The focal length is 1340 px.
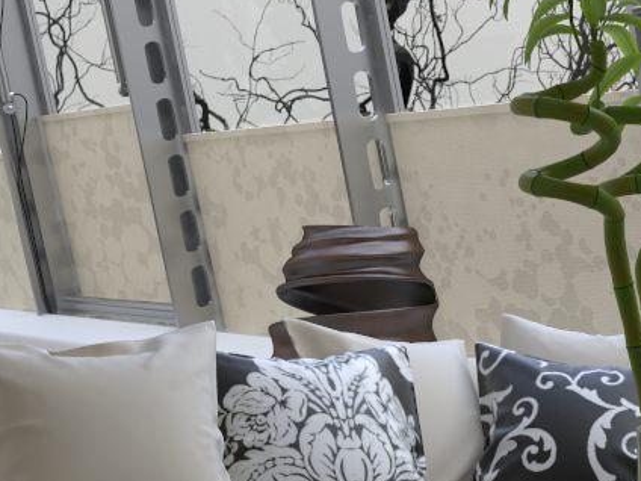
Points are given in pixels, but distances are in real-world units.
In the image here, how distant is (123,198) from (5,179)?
1.40 m

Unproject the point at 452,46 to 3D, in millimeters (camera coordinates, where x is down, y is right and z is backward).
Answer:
(-782, 530, -5395)

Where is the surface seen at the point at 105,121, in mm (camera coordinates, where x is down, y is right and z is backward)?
(-663, -1204, -7429)

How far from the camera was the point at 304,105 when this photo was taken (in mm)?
6187

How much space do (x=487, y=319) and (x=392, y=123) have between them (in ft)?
3.00

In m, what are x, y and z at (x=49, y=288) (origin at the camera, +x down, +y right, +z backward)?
(0.29, -1.66, -8.15)

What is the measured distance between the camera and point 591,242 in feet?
16.5

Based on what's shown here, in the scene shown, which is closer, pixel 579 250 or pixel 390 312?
pixel 390 312

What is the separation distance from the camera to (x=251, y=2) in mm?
6294

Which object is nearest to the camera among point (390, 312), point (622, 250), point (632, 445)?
point (622, 250)

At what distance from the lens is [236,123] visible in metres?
6.62

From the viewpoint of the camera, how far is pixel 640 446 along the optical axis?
4.20ft

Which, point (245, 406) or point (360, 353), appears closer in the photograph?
point (245, 406)

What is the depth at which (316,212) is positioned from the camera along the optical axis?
6218 millimetres

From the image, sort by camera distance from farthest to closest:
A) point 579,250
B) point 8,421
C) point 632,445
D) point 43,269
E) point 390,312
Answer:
point 43,269
point 579,250
point 390,312
point 632,445
point 8,421

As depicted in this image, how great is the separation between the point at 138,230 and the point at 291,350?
2995 millimetres

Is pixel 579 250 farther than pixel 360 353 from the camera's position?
Yes

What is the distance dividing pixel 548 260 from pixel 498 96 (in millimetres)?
672

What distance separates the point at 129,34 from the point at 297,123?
1129 mm

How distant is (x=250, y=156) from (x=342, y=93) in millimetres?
1023

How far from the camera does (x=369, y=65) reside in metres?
5.68

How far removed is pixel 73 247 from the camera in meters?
8.08

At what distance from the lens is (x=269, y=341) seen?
634 centimetres
